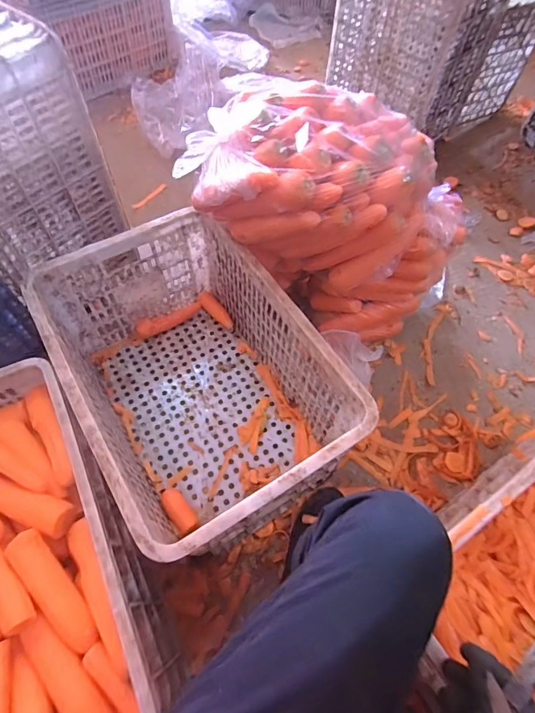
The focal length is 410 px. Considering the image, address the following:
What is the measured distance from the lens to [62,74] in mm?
627

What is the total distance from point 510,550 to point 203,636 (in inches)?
19.72

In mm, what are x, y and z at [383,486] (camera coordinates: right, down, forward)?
(225, 252, 788)

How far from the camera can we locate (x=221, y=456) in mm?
787

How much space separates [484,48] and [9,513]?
1529 mm

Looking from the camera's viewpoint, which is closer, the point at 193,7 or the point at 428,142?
the point at 428,142

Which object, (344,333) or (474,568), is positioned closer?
(474,568)

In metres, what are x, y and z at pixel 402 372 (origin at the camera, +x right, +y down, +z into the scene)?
(0.300, 0.035, 0.905)

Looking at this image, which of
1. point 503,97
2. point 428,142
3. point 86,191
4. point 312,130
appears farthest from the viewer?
point 503,97

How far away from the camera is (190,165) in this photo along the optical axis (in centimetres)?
63.2

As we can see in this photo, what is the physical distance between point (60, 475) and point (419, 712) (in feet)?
2.05

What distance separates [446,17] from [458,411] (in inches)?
35.51

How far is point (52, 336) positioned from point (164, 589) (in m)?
0.45

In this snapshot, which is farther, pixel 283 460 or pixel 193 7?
pixel 193 7

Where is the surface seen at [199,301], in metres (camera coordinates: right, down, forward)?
(-0.159, -0.129, 0.946)

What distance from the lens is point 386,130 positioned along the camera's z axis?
628mm

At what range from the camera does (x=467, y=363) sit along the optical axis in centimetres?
93.5

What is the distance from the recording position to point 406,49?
3.424 feet

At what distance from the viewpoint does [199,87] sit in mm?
1231

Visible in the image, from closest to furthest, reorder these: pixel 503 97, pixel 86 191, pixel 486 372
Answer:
pixel 86 191
pixel 486 372
pixel 503 97

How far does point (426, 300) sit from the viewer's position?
98.0 centimetres

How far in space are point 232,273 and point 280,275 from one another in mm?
100

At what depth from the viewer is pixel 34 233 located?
74.4 centimetres
